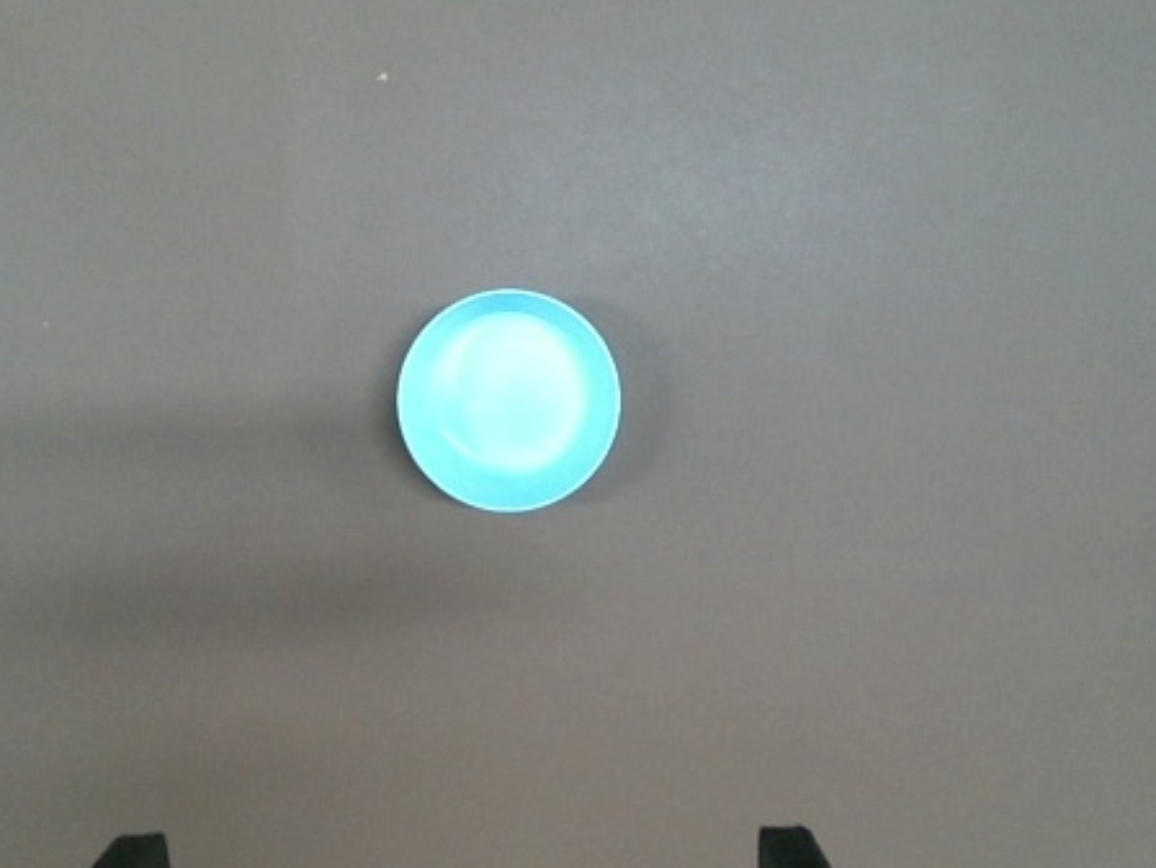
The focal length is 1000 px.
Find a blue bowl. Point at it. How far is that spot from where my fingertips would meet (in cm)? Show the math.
Where the fingertips would meet: at (466, 846), depth ≈ 16.4 cm
Blue bowl: at (511, 395), depth ≈ 57.1 cm
Ahead = object depth - fingertip depth = 57.1 - 16.4 = 40.7 cm
Right of the fingertips ≈ -0.1 cm
Down from the fingertips ≈ -11.0 cm
Distance = sqrt(ahead^2 + right^2 + down^2) = sqrt(40.7^2 + (-0.1)^2 + (-11.0)^2) = 42.2 cm
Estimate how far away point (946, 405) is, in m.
0.583
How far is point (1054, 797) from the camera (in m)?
0.630
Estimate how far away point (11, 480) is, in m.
0.581
